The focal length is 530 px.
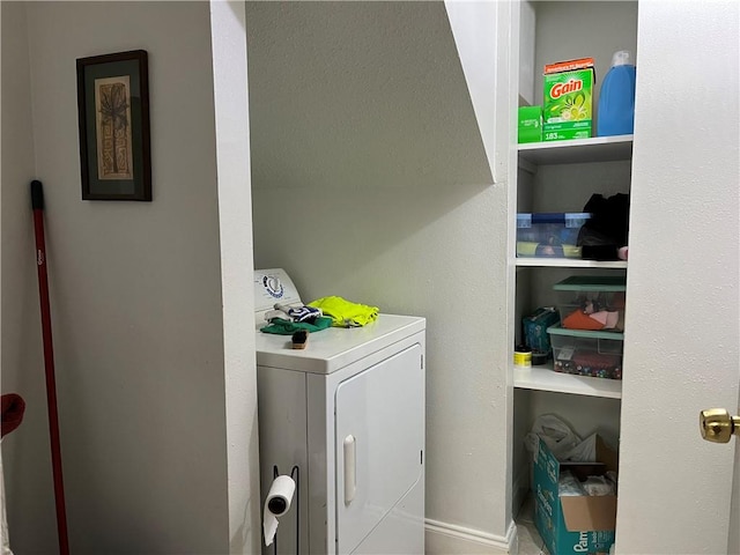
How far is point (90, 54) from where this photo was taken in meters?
1.30

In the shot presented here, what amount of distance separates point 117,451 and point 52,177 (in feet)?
2.44

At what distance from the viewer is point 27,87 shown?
4.54ft

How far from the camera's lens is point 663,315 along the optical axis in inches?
67.3

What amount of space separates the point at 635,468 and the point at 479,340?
67cm

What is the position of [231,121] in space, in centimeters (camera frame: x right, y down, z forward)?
(-32, -36, 121)

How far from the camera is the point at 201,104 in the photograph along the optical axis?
1.17 metres

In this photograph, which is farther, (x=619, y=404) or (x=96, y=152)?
(x=619, y=404)

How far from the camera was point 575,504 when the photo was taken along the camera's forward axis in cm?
196

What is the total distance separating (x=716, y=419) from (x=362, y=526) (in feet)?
3.25

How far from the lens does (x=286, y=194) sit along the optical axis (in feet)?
7.35

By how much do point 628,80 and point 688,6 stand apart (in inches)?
11.3

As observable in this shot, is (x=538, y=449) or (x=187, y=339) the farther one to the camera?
(x=538, y=449)

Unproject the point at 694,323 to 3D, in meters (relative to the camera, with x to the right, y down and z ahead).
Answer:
(1.02, 0.14, 1.67)

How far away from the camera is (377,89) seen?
1594 mm

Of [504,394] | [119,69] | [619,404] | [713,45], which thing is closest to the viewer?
[119,69]

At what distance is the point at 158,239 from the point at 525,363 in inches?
60.6

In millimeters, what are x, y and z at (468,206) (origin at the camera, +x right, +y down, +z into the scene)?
(360, -259, 1934)

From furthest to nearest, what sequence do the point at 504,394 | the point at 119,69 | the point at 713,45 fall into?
1. the point at 504,394
2. the point at 713,45
3. the point at 119,69

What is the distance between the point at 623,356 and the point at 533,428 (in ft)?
2.79

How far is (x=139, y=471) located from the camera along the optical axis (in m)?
1.39

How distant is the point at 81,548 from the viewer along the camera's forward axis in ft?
4.96

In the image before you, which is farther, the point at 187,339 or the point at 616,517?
the point at 616,517
